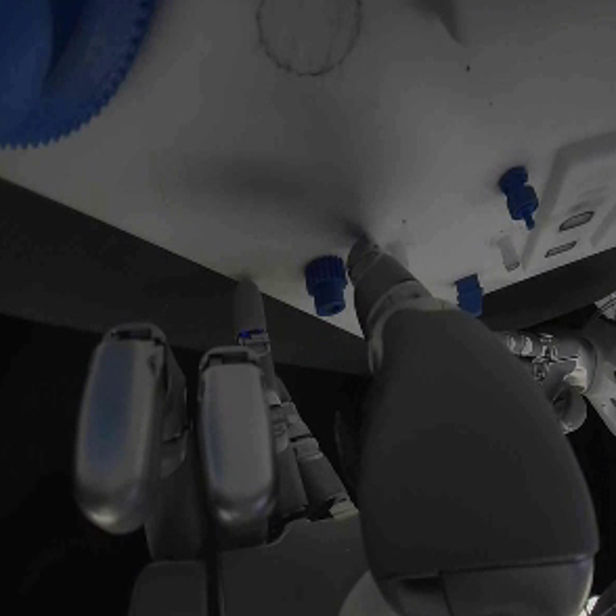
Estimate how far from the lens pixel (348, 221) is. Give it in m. 0.120 m
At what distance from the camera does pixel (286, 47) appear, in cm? 5.7 cm
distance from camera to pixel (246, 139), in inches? 3.0 in
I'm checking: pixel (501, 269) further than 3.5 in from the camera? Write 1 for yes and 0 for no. 1
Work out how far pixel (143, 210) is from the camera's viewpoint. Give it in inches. 3.6 in
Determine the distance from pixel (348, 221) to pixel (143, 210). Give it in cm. 8.0 cm
